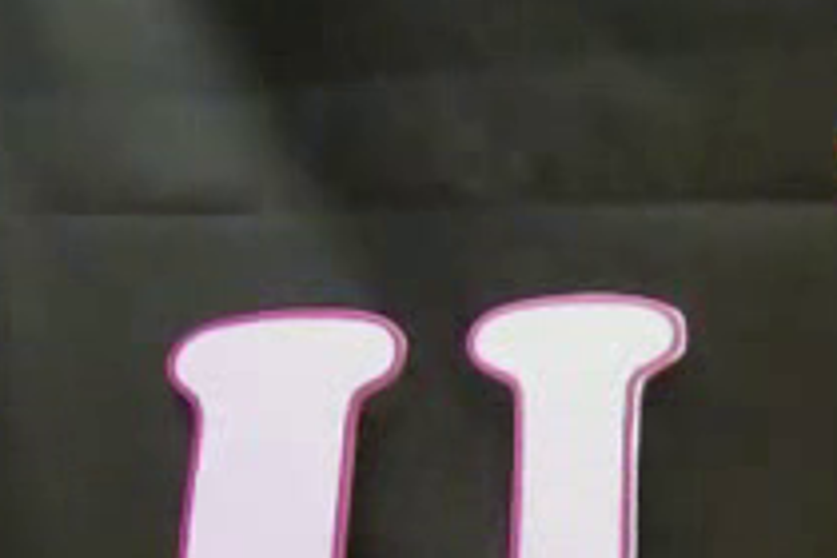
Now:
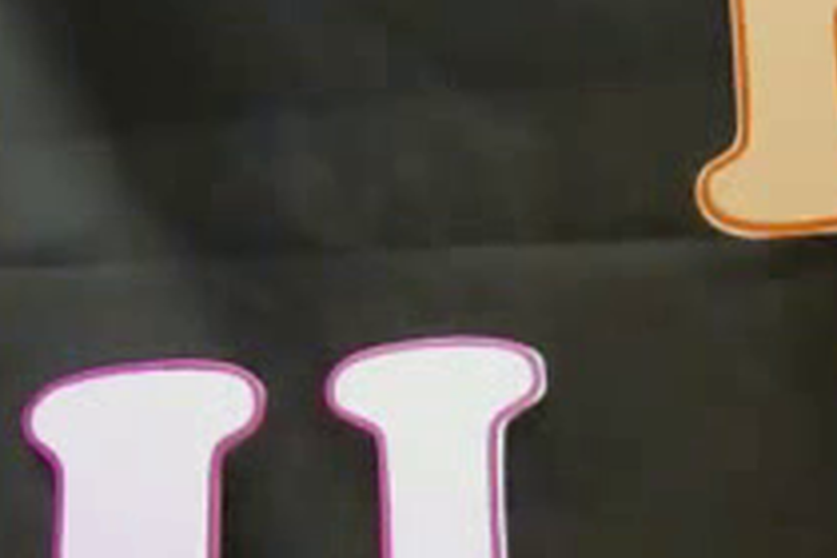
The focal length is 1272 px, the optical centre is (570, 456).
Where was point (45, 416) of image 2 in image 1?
[188, 359]
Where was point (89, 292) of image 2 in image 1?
[239, 241]
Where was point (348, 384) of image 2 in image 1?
[489, 337]
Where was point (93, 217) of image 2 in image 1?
[246, 168]
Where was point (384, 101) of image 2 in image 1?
[537, 62]
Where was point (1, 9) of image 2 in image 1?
out of view
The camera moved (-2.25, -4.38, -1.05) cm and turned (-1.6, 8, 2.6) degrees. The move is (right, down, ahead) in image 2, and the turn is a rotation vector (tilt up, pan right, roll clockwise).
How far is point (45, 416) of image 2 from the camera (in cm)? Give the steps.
Same point in image 1: (188, 359)
Lens distortion: too large to triangulate
Estimated depth: about 67.7 cm
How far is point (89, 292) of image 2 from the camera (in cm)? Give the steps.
Same point in image 1: (239, 241)
Lens distortion: too large to triangulate
Estimated depth: about 67.9 cm
